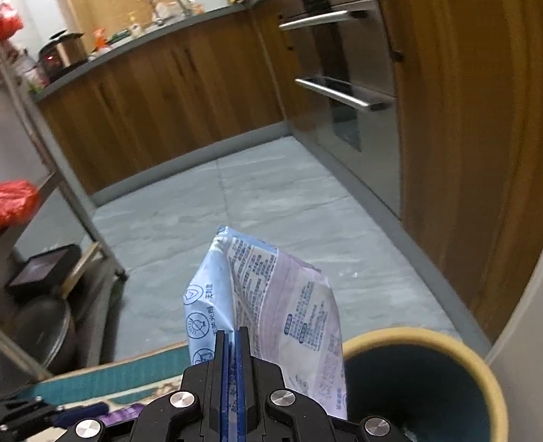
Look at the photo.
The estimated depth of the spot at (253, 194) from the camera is 120.8 cm.
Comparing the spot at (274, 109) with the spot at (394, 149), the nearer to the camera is the spot at (394, 149).
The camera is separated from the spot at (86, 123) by 131.7 cm.
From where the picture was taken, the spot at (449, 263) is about 52.7 cm away.
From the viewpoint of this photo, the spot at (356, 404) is 38.2 cm away.
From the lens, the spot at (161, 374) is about 37.4 cm away.
